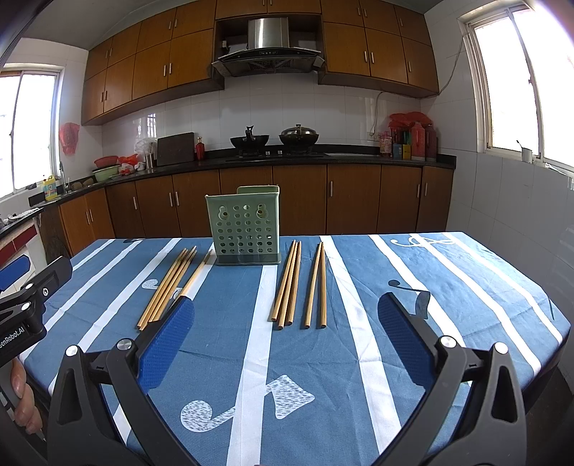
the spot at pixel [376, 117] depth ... 186.4 cm
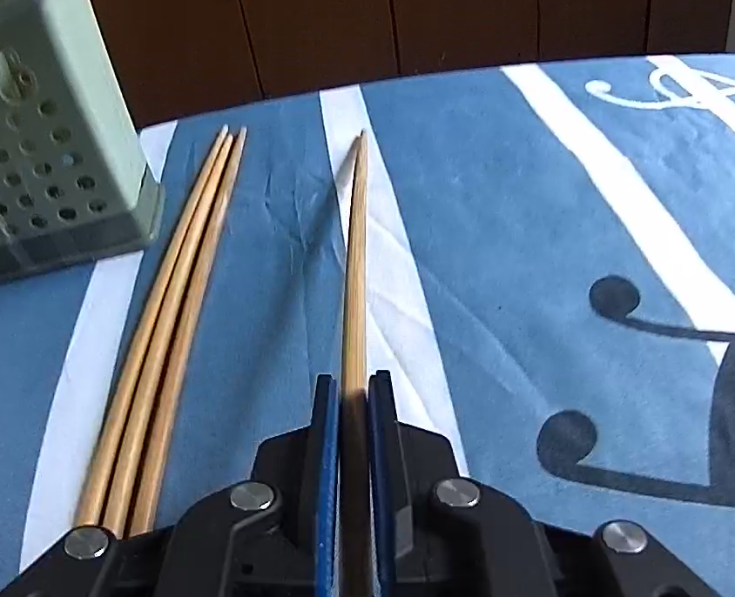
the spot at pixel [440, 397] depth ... 18.7 cm
